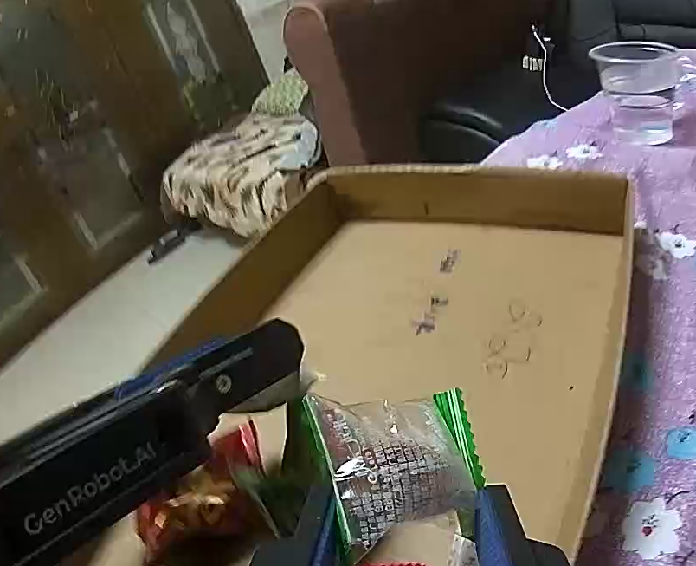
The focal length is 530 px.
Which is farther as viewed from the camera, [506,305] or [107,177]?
[107,177]

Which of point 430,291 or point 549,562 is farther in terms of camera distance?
point 430,291

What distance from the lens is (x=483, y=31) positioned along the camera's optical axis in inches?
54.64

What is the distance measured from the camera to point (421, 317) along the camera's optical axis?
270mm

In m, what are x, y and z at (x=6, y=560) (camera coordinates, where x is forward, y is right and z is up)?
(0.074, -0.065, -0.047)

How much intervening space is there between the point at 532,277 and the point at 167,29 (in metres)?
3.151

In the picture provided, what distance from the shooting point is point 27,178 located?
2446mm

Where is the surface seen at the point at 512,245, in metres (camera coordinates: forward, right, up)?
(0.297, 0.094, 0.023)

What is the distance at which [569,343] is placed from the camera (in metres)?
0.224

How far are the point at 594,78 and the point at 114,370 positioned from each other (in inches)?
77.63

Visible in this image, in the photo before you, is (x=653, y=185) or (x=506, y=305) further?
(x=653, y=185)

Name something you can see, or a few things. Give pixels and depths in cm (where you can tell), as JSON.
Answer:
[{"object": "shallow cardboard box", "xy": [479, 190], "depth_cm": 31.6}, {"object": "clear green-edged snack packet", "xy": [392, 471]}]

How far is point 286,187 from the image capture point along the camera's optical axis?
68.10 inches

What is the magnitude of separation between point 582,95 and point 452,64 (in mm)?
365

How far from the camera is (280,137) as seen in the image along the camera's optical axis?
222.6 cm

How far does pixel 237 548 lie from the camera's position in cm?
19.1

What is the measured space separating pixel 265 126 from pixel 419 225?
2.303 meters

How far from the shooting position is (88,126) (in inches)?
103.15
